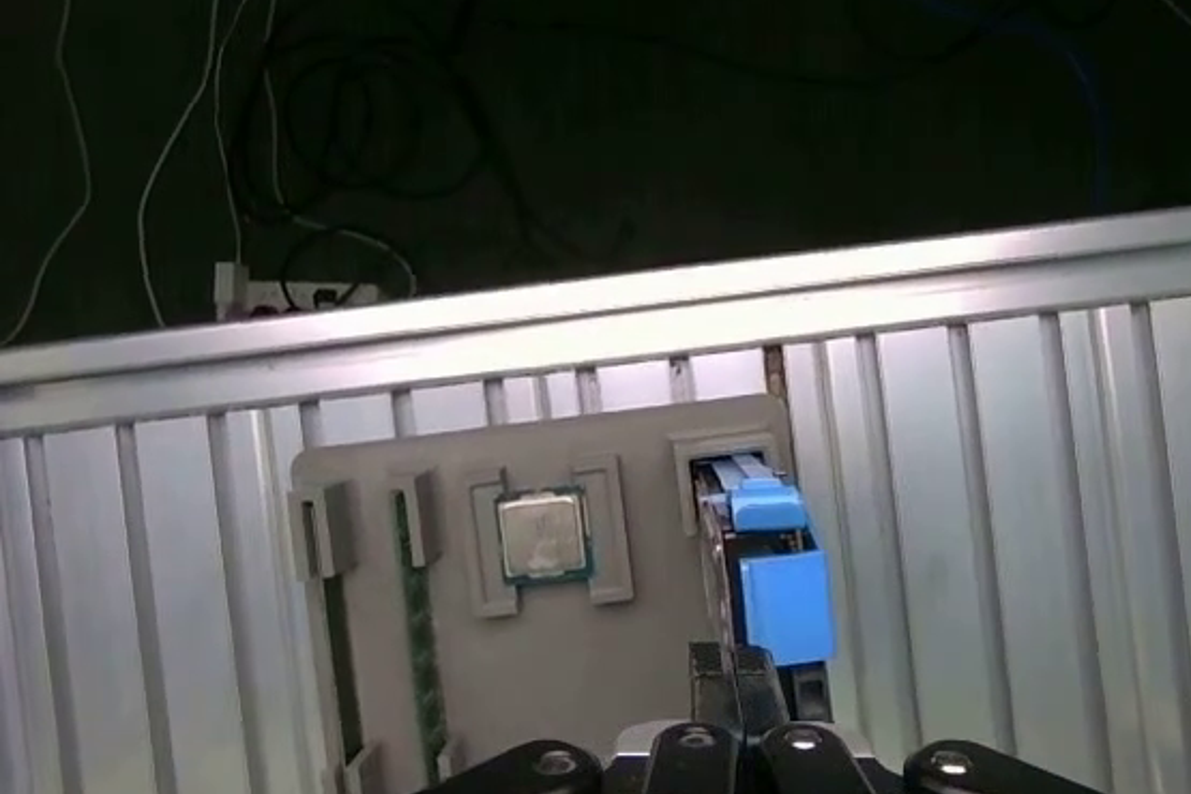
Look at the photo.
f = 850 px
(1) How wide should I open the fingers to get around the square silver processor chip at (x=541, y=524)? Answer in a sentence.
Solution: The breadth of the square silver processor chip at (x=541, y=524) is about 1.4 in.
